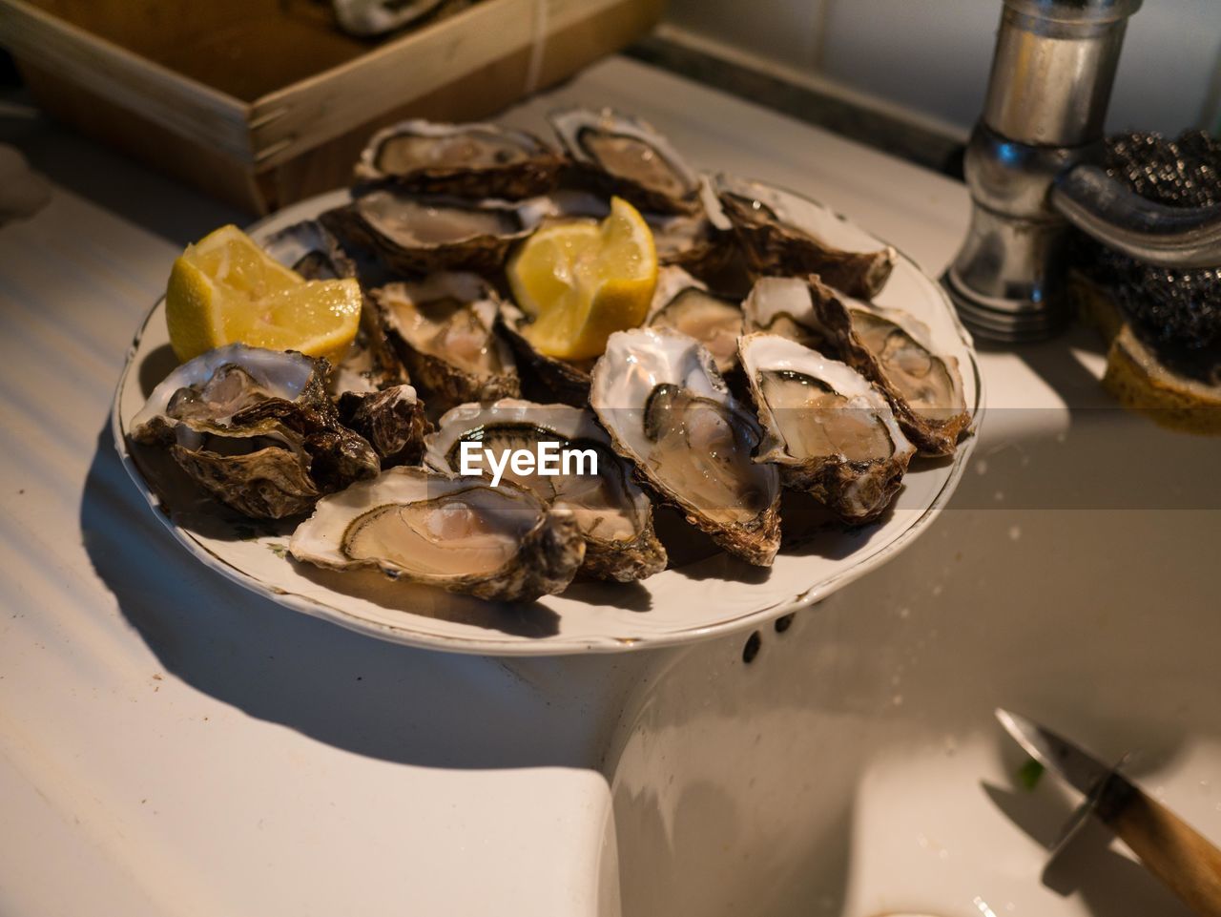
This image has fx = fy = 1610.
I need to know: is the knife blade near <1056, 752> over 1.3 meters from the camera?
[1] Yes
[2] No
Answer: 2
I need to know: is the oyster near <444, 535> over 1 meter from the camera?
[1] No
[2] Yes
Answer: 1
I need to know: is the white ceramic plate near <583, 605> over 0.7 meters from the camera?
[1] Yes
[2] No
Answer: 2
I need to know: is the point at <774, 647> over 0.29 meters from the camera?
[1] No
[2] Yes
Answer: 2
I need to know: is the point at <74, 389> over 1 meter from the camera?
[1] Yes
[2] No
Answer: 2
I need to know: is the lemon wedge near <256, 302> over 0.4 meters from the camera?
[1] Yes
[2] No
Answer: 1
